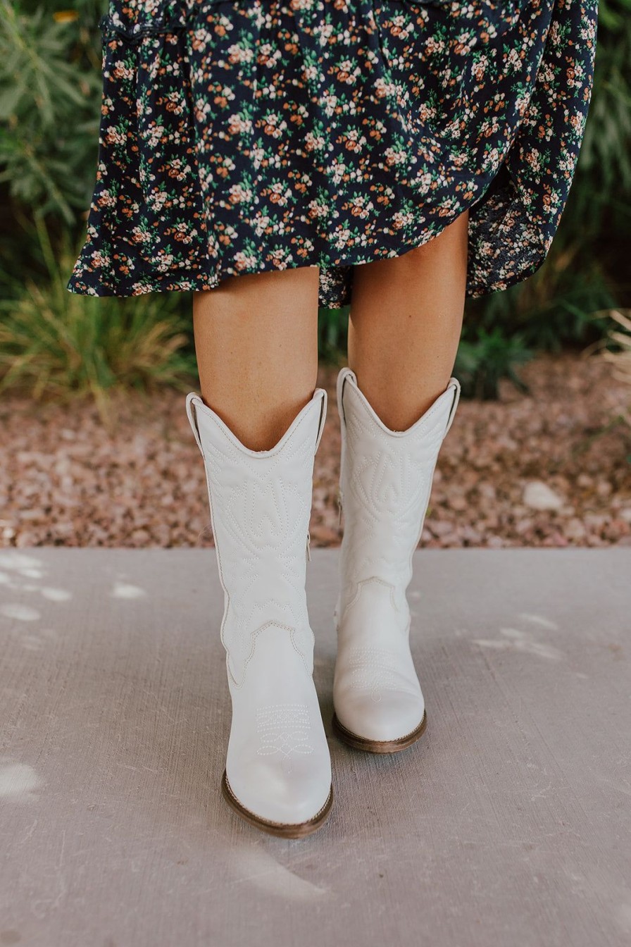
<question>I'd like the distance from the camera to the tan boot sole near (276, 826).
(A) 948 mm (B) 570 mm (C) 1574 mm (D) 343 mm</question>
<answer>A</answer>
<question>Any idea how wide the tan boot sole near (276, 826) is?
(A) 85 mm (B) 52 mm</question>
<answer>A</answer>
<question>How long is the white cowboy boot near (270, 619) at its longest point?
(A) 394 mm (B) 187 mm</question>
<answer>A</answer>
